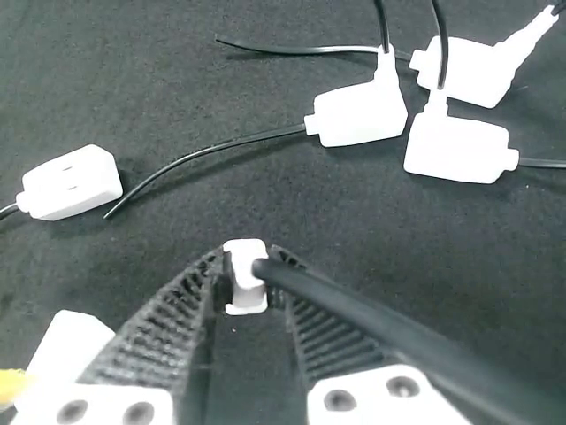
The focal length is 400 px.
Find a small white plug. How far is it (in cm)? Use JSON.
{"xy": [240, 282], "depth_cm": 12.4}
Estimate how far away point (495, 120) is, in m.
0.233
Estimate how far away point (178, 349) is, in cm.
8.8
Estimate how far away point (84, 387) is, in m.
0.075
